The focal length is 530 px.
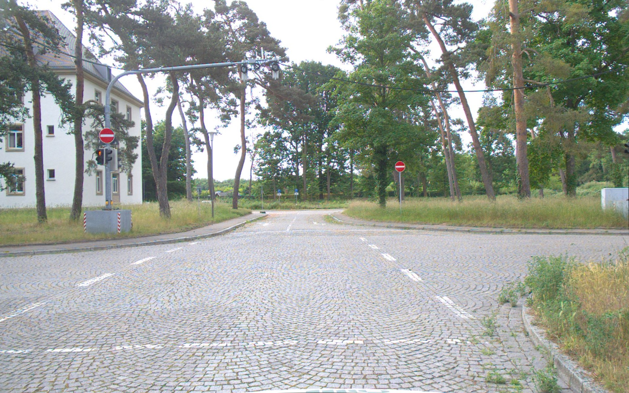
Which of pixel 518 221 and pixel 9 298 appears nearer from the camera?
pixel 9 298

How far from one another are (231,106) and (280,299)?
171 feet

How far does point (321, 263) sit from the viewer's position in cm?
1207

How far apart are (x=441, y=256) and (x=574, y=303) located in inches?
309

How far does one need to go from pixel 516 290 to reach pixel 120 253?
11.8 meters

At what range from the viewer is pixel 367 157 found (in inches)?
1475

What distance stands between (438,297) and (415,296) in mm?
342

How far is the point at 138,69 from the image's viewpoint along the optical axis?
22534 millimetres

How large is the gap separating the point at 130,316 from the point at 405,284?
449 cm

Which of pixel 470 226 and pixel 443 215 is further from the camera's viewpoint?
pixel 443 215

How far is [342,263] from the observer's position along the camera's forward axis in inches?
474

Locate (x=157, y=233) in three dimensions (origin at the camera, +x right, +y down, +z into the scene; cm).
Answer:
(-699, 164, 2276)

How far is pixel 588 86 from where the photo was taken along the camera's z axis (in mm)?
30586

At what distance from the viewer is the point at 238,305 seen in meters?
7.56

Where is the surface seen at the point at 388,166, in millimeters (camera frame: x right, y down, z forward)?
(4671, -1739, 36137)

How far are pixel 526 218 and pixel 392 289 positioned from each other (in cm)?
1752

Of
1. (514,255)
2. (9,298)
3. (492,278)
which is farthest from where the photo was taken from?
(514,255)

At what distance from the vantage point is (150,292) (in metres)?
8.76

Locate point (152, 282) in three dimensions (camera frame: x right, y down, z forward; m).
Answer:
(-3.10, 1.59, 9.82)

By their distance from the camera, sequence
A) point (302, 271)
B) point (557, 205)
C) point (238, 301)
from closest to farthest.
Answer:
point (238, 301) → point (302, 271) → point (557, 205)

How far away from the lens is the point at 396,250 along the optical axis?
1482 centimetres

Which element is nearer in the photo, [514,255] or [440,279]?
[440,279]

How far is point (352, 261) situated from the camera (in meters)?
12.3
